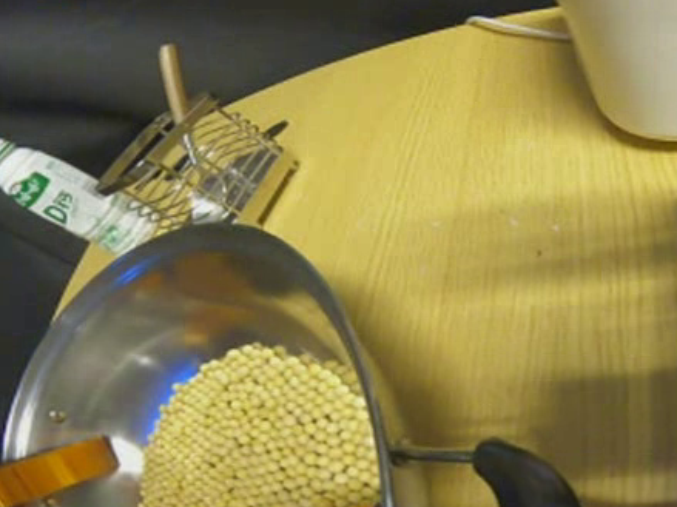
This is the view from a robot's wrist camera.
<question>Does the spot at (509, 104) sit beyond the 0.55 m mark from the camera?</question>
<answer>Nope</answer>
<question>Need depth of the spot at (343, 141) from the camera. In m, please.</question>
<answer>0.330</answer>
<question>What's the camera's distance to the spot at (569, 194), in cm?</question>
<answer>19.5</answer>
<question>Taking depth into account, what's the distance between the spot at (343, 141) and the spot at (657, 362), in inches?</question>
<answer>10.4</answer>
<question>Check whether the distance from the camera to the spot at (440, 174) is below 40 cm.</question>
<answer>Yep</answer>
